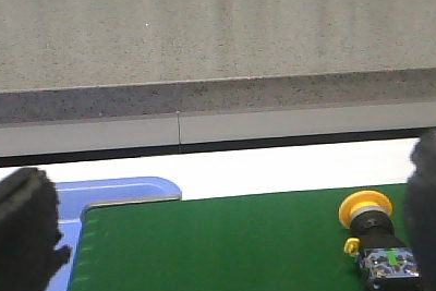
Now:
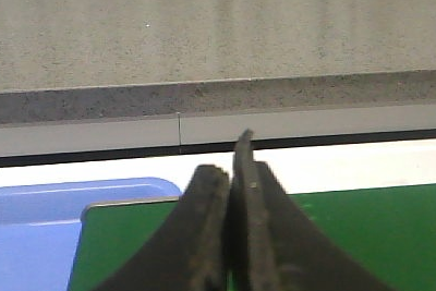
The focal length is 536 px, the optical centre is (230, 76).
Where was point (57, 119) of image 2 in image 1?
[56, 118]
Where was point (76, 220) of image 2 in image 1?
[76, 220]
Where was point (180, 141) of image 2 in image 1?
[179, 140]
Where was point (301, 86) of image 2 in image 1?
[300, 85]
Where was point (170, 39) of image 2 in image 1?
[169, 38]
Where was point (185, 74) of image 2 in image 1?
[184, 73]
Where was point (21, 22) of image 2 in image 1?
[20, 22]
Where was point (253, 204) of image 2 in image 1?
moved
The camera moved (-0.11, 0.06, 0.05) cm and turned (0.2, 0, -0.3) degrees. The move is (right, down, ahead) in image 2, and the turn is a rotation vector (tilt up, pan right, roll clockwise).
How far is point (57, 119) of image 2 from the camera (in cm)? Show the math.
In image 1: (56, 118)
Lens distortion: small
With the camera's turn undone = (56, 118) rotated by (-0.2, 0, 0.3) degrees = (56, 119)
Parallax in x = 56 - 57 = -1 px, too small to triangulate
Estimated depth ≈ 58.8 cm
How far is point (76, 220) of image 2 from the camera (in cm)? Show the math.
In image 1: (76, 220)
Lens distortion: small
With the camera's turn undone = (76, 220) rotated by (-0.2, 0, 0.3) degrees = (75, 221)
Parallax in x = 75 - 76 = -1 px, too small to triangulate
Estimated depth ≈ 51.7 cm
